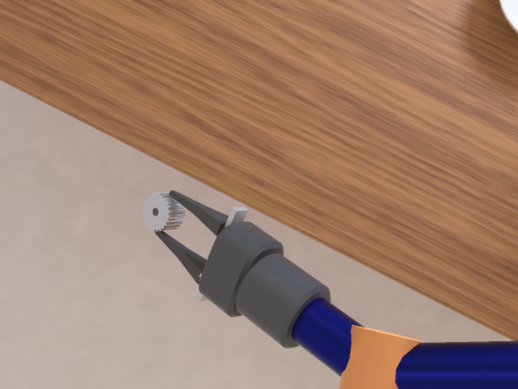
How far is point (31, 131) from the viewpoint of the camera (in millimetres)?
1605

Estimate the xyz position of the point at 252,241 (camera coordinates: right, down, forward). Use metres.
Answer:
(-0.006, 0.038, 0.630)

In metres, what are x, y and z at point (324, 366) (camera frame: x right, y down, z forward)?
(0.131, 0.343, 1.558)

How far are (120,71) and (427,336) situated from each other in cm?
90.3

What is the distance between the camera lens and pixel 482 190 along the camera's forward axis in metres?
0.946

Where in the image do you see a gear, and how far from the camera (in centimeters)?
(163, 212), 69.5 centimeters

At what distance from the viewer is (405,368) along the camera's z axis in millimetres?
553

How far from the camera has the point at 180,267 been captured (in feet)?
5.174

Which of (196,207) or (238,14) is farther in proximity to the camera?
(238,14)

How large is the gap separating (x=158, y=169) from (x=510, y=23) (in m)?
0.853

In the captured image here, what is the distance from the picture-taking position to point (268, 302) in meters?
0.605

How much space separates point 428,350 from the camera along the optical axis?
0.555 meters

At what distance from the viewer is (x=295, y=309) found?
23.40 inches

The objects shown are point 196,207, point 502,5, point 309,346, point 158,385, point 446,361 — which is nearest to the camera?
point 446,361

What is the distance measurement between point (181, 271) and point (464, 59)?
80.4 centimetres

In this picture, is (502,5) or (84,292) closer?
(502,5)

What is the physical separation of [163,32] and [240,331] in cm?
76.9

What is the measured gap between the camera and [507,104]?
0.958 metres
